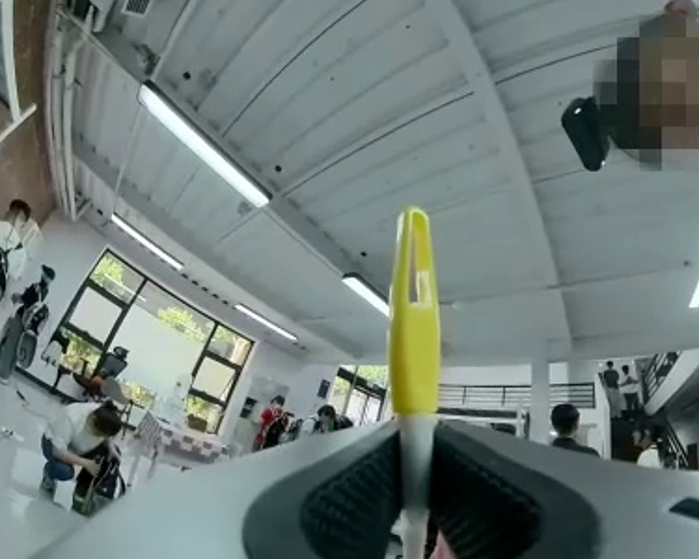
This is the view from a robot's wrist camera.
Input: The point at (621, 185) to the point at (478, 202), how far?
Options: 3.4 ft | 5.4 ft
Output: 3.4 ft
Input: Estimate the distance from the camera to the point at (163, 310).
Options: 31.8 ft | 16.3 ft
Output: 16.3 ft
Input: Would you say the point at (433, 51) lies more than 3 ft from where the camera is?
Options: Yes | No
Output: Yes
Input: Can you tell me which is farther away, the point at (198, 340) or the point at (478, 202)?
Options: the point at (478, 202) | the point at (198, 340)
Output: the point at (198, 340)
Input: How far away from the viewer does the point at (371, 90) sit?
Options: 5.0 ft | 16.4 ft | 9.1 ft | 29.6 ft
Output: 5.0 ft
